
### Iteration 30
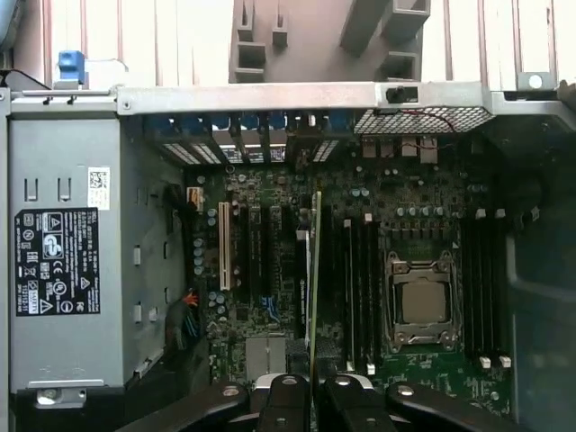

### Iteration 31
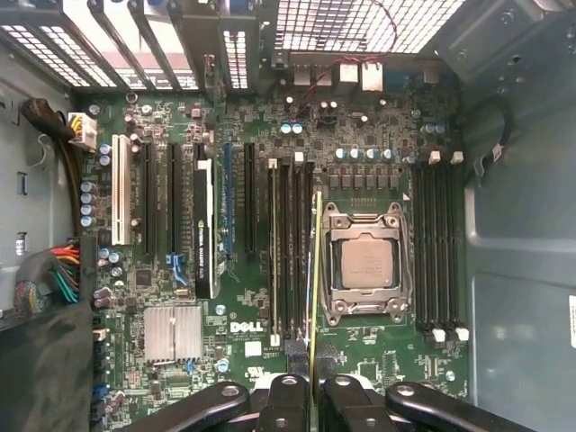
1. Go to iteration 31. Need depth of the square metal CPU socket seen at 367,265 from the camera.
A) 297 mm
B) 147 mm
A
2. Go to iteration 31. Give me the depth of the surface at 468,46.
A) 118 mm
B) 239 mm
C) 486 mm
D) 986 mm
B
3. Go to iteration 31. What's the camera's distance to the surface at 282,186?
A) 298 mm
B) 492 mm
A
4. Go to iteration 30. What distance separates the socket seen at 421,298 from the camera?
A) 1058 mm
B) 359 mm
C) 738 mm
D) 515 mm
B
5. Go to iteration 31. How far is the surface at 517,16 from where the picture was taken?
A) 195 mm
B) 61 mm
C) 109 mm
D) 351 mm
A
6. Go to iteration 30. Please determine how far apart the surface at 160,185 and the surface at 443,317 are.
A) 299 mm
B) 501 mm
A
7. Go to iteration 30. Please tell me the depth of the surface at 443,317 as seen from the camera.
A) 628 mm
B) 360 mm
B
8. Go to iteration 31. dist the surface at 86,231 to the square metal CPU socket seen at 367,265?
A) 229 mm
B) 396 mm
A
